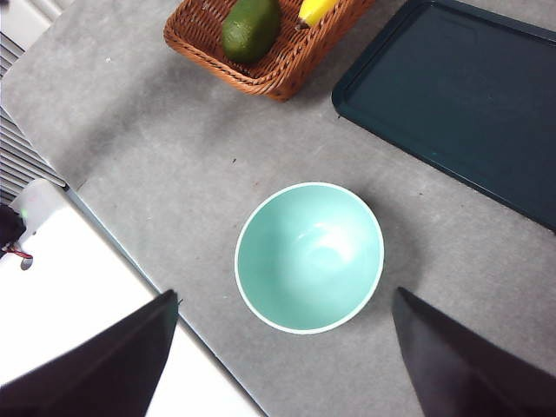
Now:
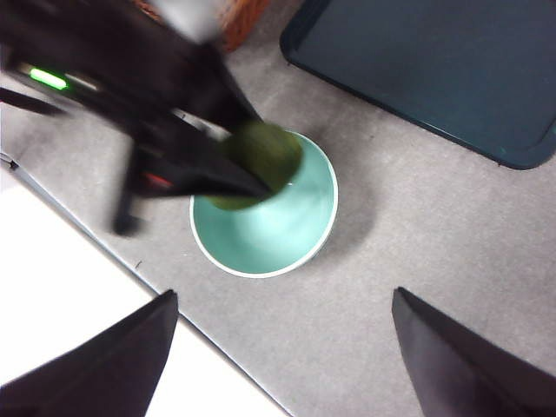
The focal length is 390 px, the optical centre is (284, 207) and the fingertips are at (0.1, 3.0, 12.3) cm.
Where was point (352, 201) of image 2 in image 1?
[397, 259]
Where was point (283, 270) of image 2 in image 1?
[322, 329]
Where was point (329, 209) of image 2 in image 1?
[374, 268]
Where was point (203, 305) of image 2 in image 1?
[239, 351]
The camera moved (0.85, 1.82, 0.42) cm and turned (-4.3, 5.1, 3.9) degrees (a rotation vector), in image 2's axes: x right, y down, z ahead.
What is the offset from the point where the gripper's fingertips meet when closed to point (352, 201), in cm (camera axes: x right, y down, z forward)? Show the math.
Same point in image 1: (397, 259)
Lens distortion: small
Without the rotation = (397, 259) rotated by (4.3, -5.1, -3.9) degrees = (362, 222)
Disparity in y = 222 - 201 = 21 px
Pixels from centre = 222 - 207 = 15 px
Depth = (focal length * move down - pixels from centre * move ahead) / disparity = (390 * 1.82 - 15 * 0.42) / 21 = (709.8 - 6.3) / 21 = 703.5 / 21 = 33.5 cm
Right of the camera = (x - centre x) * depth / focal length = (352 - 284) * 33.5 / 390 = 5.8 cm
Down from the camera = (y - centre y) * depth / focal length = (201 - 207) * 33.5 / 390 = -0.5 cm
Offset = (right, down, depth) - fingertips = (5.8, -0.5, 33.5) - (0.1, 3.0, 12.3) = (5.7, -3.5, 21.2) cm
Would the fingertips close on that exact spot? no
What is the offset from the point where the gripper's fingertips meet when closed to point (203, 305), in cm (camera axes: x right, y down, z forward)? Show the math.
Same point in image 1: (239, 351)
Lens distortion: small
Without the rotation = (239, 351) rotated by (4.3, -5.1, -3.9) degrees = (214, 324)
Disparity in y = 324 - 305 = 19 px
Pixels from centre = 324 - 207 = 117 px
Depth = (focal length * move down - pixels from centre * move ahead) / disparity = (390 * 1.82 - 117 * 0.42) / 19 = (709.8 - 49.14) / 19 = 660.66 / 19 = 34.8 cm
Right of the camera = (x - centre x) * depth / focal length = (203 - 284) * 34.8 / 390 = -7.2 cm
Down from the camera = (y - centre y) * depth / focal length = (305 - 207) * 34.8 / 390 = 8.7 cm
Offset = (right, down, depth) - fingertips = (-7.2, 8.7, 34.8) - (0.1, 3.0, 12.3) = (-7.3, 5.7, 22.5) cm
Would the fingertips close on that exact spot? no
